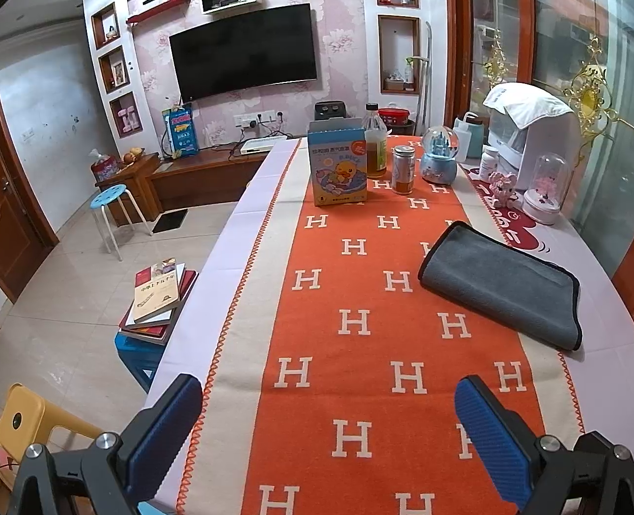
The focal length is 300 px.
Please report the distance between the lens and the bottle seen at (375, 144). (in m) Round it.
0.72
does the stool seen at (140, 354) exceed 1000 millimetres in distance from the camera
no
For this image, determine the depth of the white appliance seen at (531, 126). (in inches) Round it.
22
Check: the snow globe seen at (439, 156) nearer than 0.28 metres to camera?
no
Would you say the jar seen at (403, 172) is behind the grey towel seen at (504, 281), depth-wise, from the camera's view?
yes
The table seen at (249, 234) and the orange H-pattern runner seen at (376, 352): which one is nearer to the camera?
orange H-pattern runner
